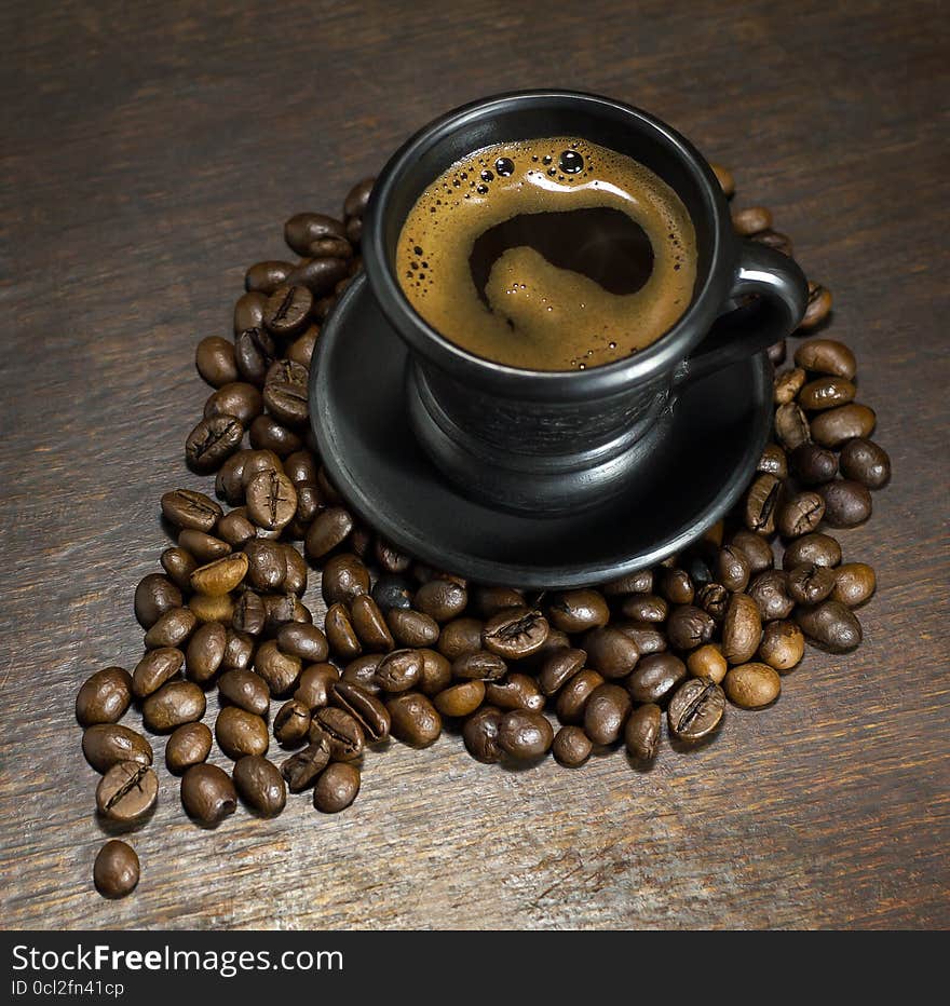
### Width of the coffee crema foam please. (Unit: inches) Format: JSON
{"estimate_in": 2.0}

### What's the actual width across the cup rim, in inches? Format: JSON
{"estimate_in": 2.3}

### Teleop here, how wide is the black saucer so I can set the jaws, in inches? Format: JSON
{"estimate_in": 3.0}

